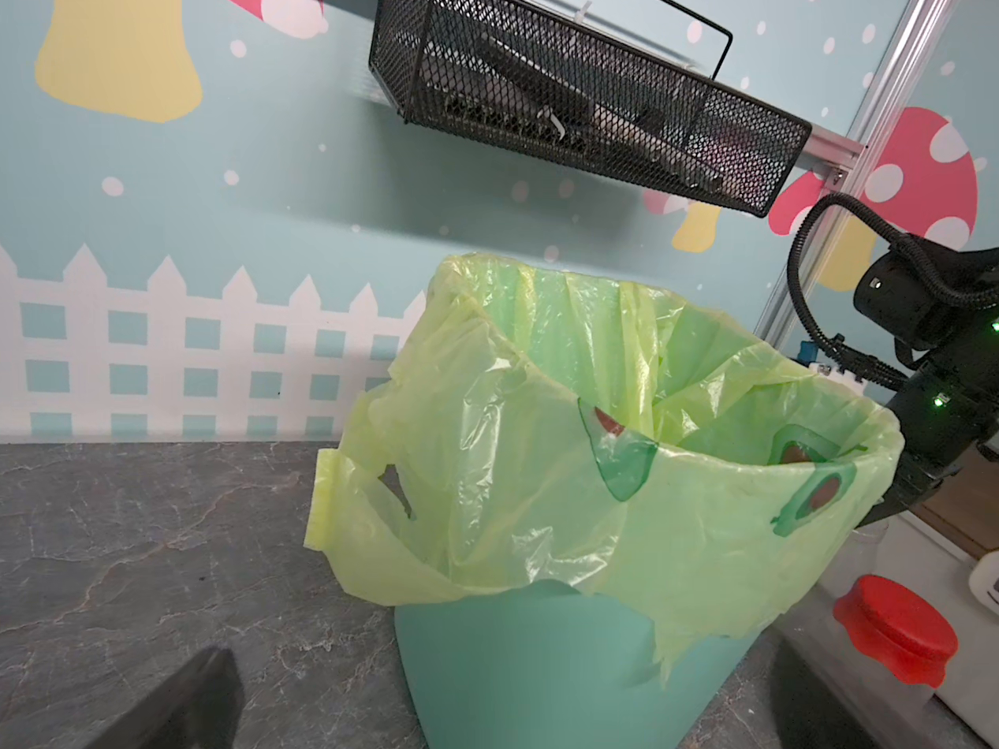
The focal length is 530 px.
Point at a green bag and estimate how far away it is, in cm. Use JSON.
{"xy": [611, 445], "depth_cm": 17.9}
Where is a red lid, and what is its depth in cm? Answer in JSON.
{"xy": [900, 629], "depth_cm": 35.5}
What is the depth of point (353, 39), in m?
0.460
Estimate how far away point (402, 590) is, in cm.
21.6
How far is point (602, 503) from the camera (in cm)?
18.1
